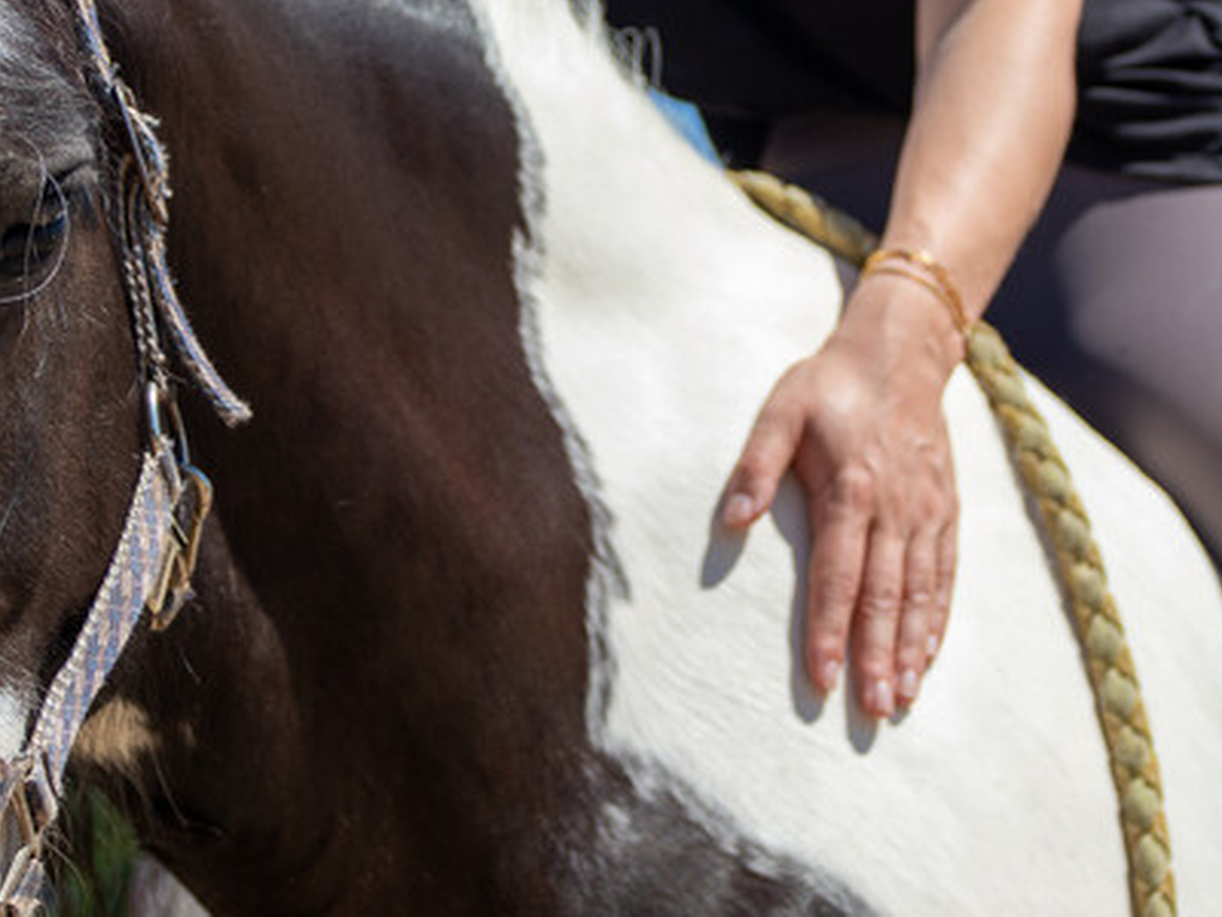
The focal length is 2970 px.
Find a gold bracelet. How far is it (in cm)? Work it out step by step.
Pixel: (924, 276)
Endpoints: (875, 252), (969, 325)
Size in the image = sqrt((969 - 875)**2 + (325 - 252)**2) = 119 px
Actual size ~ 5.6 cm
Depth = focal length * actual size / size in the image = 2970 * 5.6 / 119 = 139.8 cm
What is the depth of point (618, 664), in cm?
133.2
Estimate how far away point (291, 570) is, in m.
1.321
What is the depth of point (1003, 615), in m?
1.383
